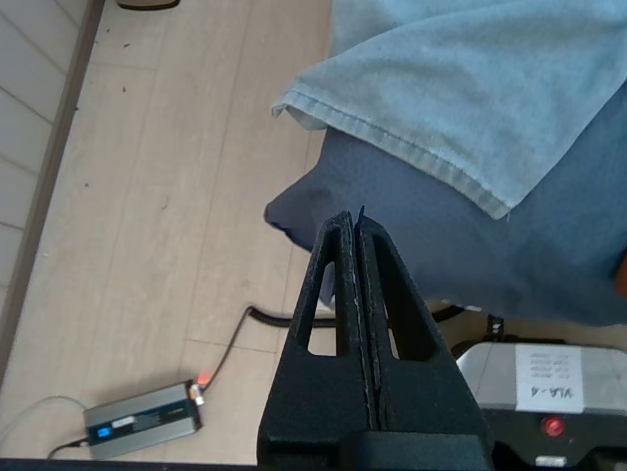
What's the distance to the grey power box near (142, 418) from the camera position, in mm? Relative to the camera, the grey power box near (142, 418) sits at a depth of 923 mm.
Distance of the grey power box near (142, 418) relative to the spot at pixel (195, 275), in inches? Taking depth into account, the spot at pixel (195, 275) and the grey power box near (142, 418) are 13.5 in apart.
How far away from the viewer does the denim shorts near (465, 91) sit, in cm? Relative to the camera, the denim shorts near (465, 91) sits at a depth of 35.3 cm.
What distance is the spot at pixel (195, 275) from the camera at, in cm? The camera sees the spot at pixel (195, 275) at a depth of 107.5 cm.
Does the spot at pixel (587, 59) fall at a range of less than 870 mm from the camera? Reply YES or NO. YES
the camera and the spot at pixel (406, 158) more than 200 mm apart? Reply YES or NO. YES
